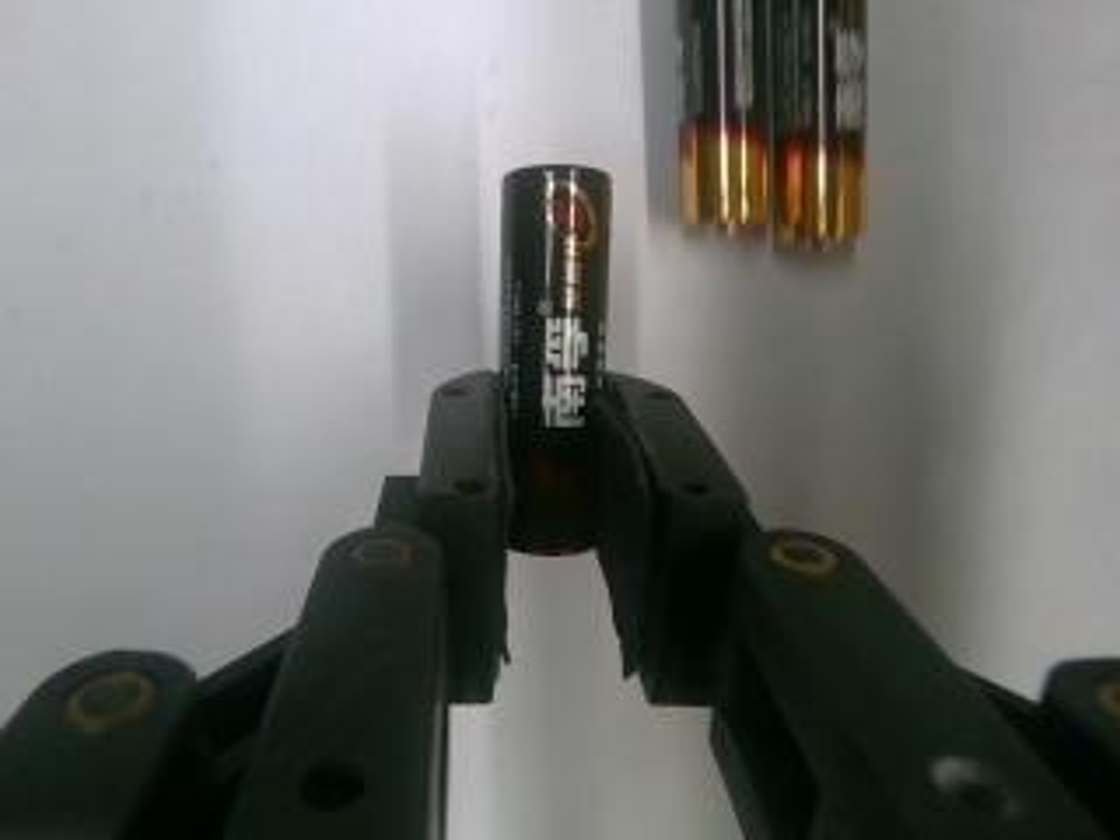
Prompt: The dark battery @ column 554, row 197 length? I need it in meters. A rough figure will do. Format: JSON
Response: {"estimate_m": 0.05}

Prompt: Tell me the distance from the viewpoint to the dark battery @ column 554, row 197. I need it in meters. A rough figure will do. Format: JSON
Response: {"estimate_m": 0.08}

